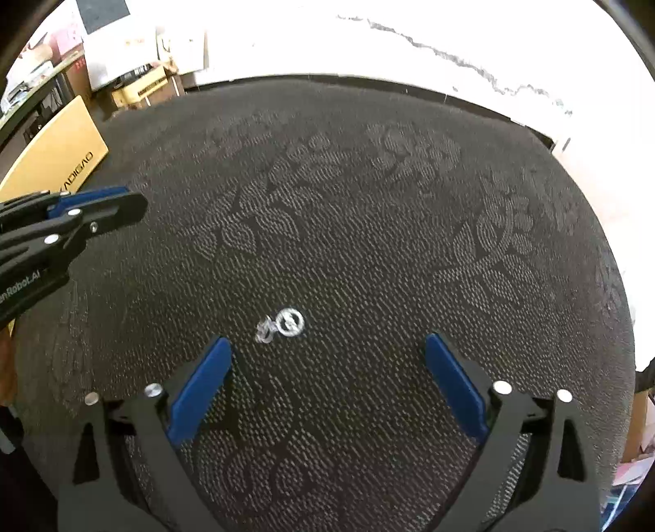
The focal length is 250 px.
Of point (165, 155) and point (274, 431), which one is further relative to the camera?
point (165, 155)

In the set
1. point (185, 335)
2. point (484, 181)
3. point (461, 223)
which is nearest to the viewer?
point (185, 335)

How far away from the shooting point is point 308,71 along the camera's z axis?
1104 mm

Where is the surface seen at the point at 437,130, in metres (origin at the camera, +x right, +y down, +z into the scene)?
(0.109, -0.138, 0.208)

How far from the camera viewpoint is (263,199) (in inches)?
6.15

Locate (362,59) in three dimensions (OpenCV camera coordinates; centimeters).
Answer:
(17.8, -111.7, 98.9)

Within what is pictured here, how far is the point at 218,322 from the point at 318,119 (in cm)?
19.7

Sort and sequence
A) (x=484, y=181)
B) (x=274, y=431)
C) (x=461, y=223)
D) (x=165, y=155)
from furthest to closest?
(x=165, y=155) → (x=484, y=181) → (x=461, y=223) → (x=274, y=431)

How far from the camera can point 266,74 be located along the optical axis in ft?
3.74

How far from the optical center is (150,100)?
0.85 metres

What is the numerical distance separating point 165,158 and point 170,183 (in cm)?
4.9

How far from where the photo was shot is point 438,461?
0.08 metres

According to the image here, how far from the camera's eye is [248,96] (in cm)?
24.9

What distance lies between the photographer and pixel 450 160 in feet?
0.60

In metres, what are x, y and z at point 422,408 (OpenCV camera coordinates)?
(0.043, 0.064, 0.097)

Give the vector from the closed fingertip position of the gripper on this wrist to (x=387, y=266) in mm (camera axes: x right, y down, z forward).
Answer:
(30, -37, 3)

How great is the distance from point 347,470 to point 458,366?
66 mm

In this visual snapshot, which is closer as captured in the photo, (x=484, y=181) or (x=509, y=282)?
(x=509, y=282)

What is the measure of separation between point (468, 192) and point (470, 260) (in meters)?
0.06

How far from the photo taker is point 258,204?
6.08 inches

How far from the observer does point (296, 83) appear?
265 mm

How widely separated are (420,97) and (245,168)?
140.4 cm

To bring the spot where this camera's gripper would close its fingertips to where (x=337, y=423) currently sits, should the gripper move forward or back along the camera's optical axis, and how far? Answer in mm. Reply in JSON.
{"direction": "back", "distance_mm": 34}

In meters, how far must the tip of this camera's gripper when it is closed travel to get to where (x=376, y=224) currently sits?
0.07

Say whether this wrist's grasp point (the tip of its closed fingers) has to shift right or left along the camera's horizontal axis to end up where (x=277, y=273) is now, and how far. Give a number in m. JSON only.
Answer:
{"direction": "left", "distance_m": 0.028}

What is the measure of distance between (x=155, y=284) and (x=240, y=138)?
14.7cm

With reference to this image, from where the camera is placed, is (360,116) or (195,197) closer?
(195,197)
